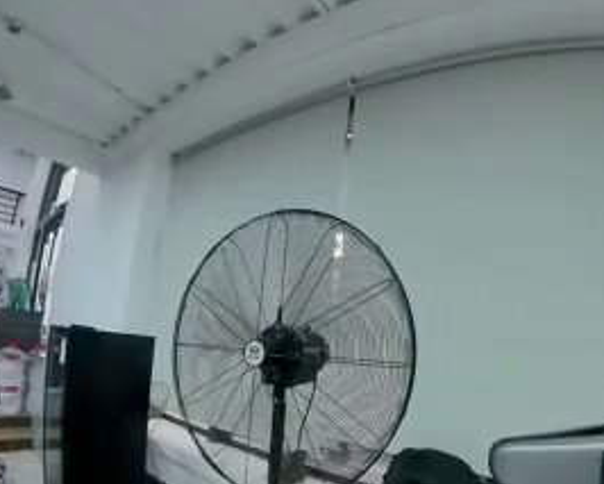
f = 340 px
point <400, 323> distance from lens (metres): 0.77
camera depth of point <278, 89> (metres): 2.23
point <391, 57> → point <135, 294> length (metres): 2.41
